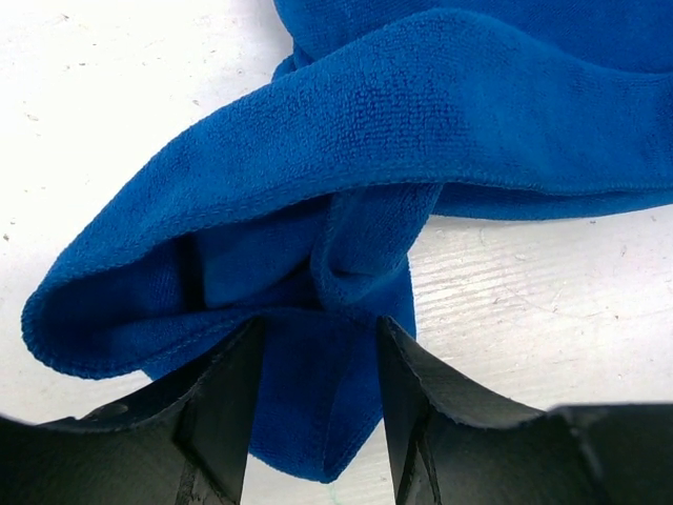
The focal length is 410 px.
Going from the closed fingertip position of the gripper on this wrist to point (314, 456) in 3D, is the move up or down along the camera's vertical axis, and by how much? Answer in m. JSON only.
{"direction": "down", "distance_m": 0.049}

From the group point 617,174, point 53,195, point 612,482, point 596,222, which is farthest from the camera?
point 596,222

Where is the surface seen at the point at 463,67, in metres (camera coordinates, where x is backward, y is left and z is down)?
(-0.103, -0.030, -0.048)

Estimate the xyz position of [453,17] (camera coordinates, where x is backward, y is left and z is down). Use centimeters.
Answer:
(-10.5, -2.9, -6.2)

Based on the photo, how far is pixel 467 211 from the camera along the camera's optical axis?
0.159 meters

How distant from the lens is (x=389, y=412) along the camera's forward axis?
116 millimetres

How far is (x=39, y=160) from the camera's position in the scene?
6.36 inches

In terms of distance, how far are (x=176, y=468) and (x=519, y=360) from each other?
168 millimetres

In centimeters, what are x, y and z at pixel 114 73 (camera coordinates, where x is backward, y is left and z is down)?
(-16.0, 9.1, -7.2)

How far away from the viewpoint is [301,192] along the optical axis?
0.093 m

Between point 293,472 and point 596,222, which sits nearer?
point 293,472

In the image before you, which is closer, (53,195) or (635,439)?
(635,439)

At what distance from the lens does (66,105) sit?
16.0cm

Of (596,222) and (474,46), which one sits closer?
(474,46)

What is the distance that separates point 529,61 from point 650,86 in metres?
0.072

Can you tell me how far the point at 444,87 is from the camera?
0.320 ft

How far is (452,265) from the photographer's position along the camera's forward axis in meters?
0.183

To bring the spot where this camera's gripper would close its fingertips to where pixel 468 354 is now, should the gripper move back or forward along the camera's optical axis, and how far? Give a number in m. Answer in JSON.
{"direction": "forward", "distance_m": 0.041}

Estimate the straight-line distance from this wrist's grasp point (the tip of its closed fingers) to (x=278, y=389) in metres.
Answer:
0.032

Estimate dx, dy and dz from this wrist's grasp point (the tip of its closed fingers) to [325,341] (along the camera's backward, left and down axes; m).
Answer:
(-0.008, -0.001, 0.008)

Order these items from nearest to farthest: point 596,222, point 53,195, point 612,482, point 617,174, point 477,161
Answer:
point 612,482 < point 477,161 < point 617,174 < point 53,195 < point 596,222

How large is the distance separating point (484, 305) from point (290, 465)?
0.107m

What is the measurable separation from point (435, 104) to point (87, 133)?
0.141 m

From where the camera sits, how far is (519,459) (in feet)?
0.141

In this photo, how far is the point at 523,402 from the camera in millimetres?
196

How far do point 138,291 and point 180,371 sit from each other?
0.049 meters
